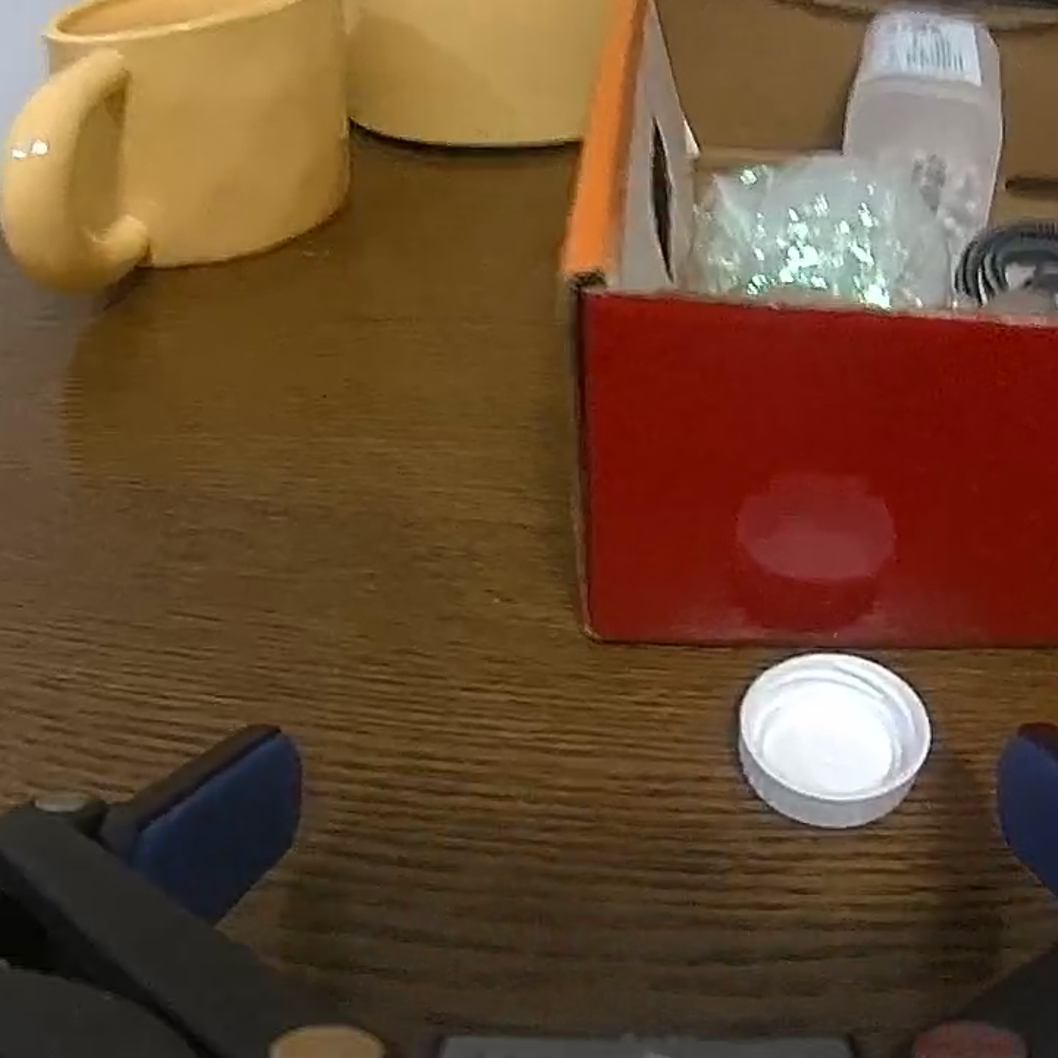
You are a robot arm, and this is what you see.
> The white round plastic cap at (x=836, y=738) — how wide is it in reality?
0.031 metres
> Determine whether the white round plastic cap at (x=836, y=738) or the brown wooden tabletop at (x=144, y=512) is closer to the camera.
the white round plastic cap
